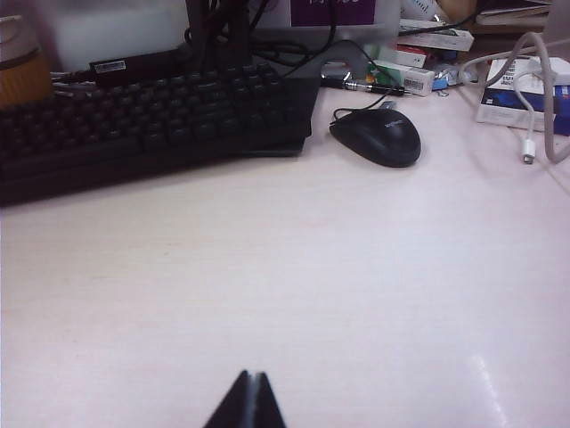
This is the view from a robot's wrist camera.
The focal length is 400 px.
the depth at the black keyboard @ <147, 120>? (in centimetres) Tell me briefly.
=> The camera sees the black keyboard @ <147, 120> at a depth of 40.4 centimetres.
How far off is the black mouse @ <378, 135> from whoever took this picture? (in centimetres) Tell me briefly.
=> In this image, the depth of the black mouse @ <378, 135> is roughly 39.1 centimetres.
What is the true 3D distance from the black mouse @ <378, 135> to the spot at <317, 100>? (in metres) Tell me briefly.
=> The spot at <317, 100> lies at a distance from the black mouse @ <378, 135> of about 0.178 metres.
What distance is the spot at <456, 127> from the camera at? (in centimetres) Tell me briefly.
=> The spot at <456, 127> sits 45.9 centimetres from the camera.
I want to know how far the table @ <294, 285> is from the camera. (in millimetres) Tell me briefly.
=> The distance between the lens and the table @ <294, 285> is 279 millimetres.
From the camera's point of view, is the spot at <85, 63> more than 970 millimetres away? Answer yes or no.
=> no
